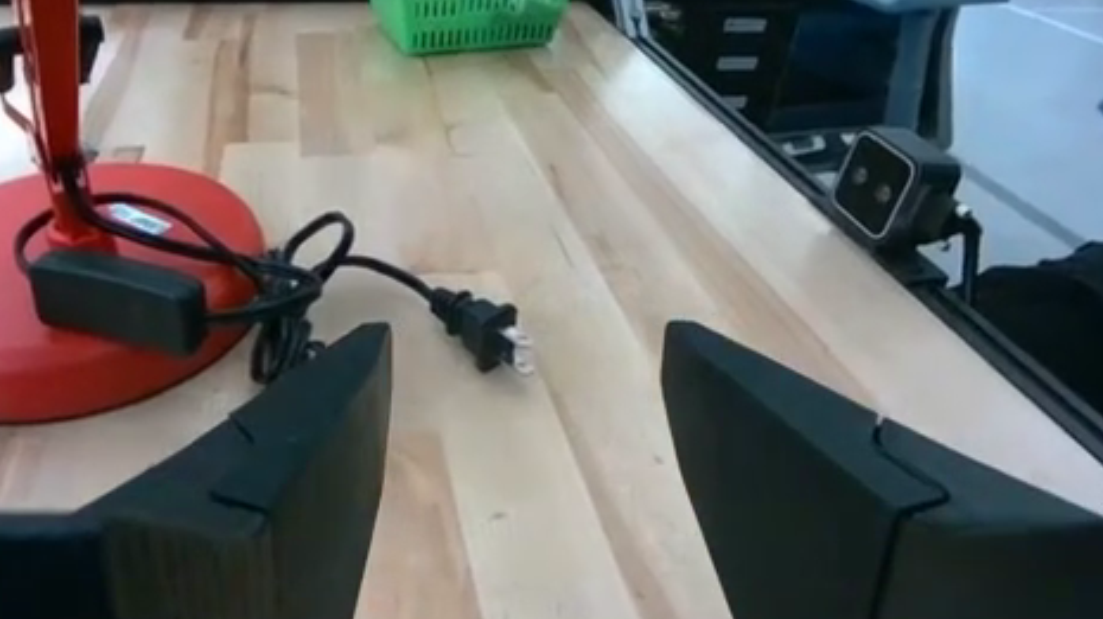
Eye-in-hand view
<question>distance from camera to the black plug-in charger block at (107, 295), in inches? Round it.</question>
<answer>10</answer>
<question>open gripper how much for the black plug-in charger block at (107, 295), in inches? Round it.</question>
<answer>1</answer>
